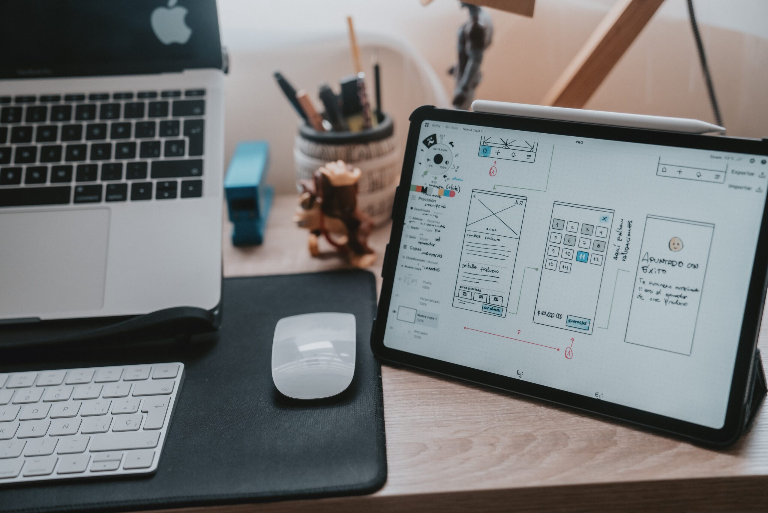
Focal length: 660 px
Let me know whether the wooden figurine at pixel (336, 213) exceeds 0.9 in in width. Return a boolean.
true
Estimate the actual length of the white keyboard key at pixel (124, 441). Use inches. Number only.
1.7
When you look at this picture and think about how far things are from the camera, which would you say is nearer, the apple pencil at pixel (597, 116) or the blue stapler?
apple pencil
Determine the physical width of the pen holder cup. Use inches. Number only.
3.6
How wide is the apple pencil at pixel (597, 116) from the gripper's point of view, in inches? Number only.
0.3
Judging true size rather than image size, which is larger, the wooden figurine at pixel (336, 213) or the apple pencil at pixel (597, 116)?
apple pencil
